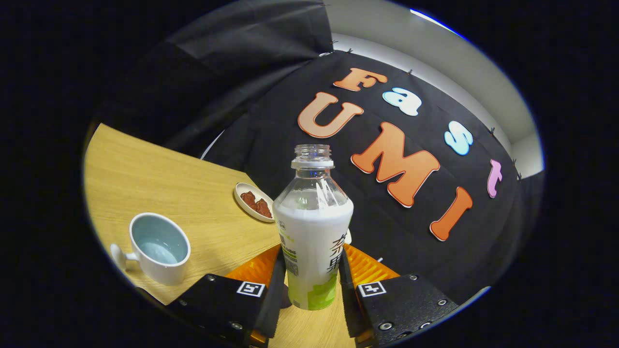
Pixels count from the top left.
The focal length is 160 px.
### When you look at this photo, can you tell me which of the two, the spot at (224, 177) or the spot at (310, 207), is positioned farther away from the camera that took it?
the spot at (224, 177)

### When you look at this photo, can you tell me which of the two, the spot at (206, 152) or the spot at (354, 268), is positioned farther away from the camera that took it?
the spot at (206, 152)

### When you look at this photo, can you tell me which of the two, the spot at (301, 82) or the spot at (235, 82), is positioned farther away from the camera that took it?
the spot at (301, 82)

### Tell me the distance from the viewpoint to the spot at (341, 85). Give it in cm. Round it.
75 cm

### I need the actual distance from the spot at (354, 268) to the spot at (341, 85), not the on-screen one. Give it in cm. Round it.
96 cm

